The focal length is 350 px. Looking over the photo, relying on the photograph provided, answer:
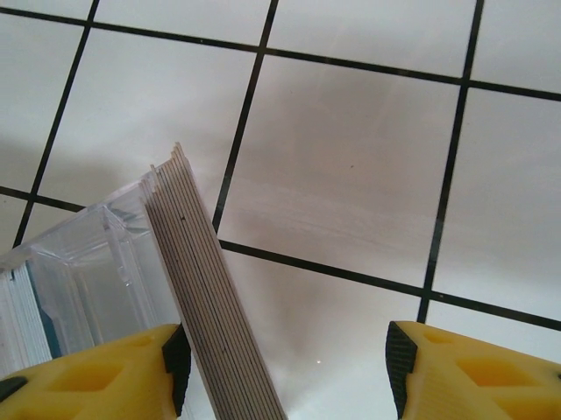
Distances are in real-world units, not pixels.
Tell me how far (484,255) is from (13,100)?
252mm

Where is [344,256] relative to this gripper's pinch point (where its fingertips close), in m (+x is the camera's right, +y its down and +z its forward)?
(0.027, -0.015, 0.064)

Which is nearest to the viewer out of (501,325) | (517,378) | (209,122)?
(517,378)

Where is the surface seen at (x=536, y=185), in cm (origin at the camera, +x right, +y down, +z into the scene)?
(11.3, -1.2, 15.1)

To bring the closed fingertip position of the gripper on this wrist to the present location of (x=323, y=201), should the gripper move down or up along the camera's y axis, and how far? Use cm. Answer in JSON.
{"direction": "up", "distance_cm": 4.0}

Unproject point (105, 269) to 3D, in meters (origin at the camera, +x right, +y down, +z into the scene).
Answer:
(-0.084, 0.027, 0.167)

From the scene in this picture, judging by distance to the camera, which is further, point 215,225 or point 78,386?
point 215,225

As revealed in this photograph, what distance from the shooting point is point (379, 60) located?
0.550ft

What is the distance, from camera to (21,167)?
182mm

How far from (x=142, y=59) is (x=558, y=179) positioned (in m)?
0.210

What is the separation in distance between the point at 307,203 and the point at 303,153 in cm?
2.4

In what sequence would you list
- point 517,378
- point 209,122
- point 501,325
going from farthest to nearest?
1. point 209,122
2. point 501,325
3. point 517,378

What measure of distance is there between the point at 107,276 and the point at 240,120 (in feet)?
0.327

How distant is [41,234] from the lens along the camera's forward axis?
0.173 metres

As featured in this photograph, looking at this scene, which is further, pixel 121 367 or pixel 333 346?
pixel 333 346

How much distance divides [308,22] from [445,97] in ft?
0.254

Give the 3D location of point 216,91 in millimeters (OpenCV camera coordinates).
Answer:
(-33, -62, 175)

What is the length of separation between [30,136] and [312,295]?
0.170m

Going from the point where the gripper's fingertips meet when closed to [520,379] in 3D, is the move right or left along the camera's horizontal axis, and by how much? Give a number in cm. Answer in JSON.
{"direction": "right", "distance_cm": 4.2}

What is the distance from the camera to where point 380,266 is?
15.4 cm

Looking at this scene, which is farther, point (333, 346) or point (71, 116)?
point (71, 116)

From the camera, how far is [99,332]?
164 millimetres

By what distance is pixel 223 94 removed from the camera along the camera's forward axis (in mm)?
175

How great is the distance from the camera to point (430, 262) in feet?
0.499

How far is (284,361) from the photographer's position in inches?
6.02

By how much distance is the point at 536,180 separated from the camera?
15.2 cm

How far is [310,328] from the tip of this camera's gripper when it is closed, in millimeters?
64
